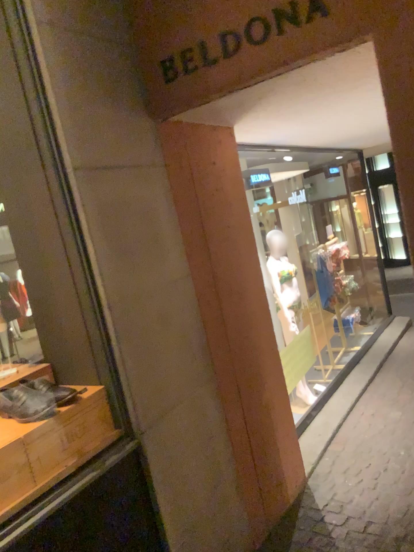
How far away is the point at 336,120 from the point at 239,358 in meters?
1.73

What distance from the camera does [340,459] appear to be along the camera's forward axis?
2.99 m

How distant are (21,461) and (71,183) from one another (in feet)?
3.04

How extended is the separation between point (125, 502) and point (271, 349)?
1.23 m

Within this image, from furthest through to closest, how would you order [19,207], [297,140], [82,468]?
[297,140], [19,207], [82,468]

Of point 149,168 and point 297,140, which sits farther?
point 297,140

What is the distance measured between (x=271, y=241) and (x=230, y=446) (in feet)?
8.72

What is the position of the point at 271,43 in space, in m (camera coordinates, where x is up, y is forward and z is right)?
(0.83, 1.70, 0.24)

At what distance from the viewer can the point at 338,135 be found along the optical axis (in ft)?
12.5

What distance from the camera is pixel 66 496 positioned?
1.47 metres

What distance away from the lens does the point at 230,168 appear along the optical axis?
98.7 inches

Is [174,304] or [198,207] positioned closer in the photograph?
[174,304]

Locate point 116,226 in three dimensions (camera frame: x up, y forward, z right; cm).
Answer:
(17, 176, -34)

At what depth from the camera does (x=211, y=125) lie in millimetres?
2379

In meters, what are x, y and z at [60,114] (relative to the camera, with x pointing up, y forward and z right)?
(0.55, 1.62, -0.51)

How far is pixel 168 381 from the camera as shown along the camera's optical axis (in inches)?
74.7

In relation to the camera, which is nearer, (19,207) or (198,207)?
(19,207)

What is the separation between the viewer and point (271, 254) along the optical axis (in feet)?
15.0

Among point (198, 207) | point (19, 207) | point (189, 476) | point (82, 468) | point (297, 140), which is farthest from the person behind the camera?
point (297, 140)

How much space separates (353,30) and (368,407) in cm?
303

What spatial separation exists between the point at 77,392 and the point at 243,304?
107cm

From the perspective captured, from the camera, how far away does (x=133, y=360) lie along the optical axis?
1732mm

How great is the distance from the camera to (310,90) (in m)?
2.12
